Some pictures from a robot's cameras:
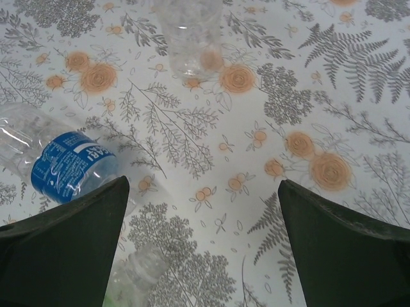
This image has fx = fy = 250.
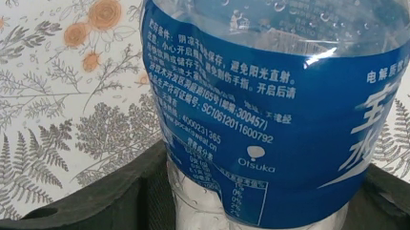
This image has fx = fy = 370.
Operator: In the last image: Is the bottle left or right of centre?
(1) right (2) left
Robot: (1)
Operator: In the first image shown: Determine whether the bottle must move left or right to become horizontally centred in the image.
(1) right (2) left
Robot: (1)
